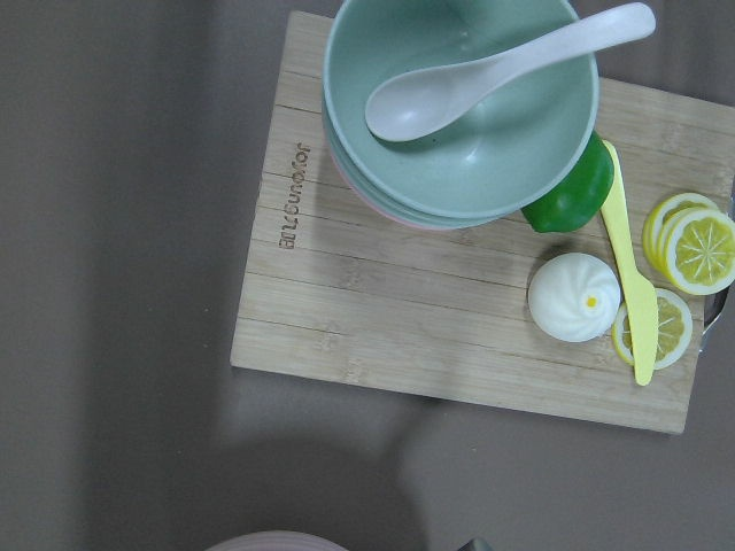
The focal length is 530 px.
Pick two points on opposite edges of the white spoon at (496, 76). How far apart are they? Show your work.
Physical span ~ 14.7 cm
Edges: (366, 120), (655, 24)
Apparent span = sqrt((655 - 366)**2 + (120 - 24)**2) = 305 px
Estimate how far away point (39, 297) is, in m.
0.356
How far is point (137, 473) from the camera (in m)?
0.367
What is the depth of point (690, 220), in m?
0.363
